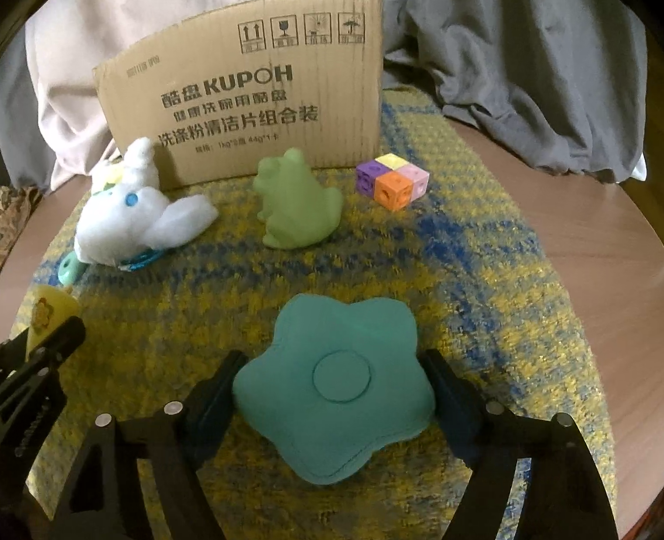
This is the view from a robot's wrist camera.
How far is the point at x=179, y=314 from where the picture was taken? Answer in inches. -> Roughly 5.3 in from the viewpoint.
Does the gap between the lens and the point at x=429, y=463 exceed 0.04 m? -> yes
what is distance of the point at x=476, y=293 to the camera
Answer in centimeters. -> Maybe 13.6 cm.
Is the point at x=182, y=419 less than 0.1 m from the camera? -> yes
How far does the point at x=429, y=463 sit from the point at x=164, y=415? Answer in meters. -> Estimated: 0.102 m.
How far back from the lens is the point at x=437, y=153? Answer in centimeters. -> That's 23.8 cm.
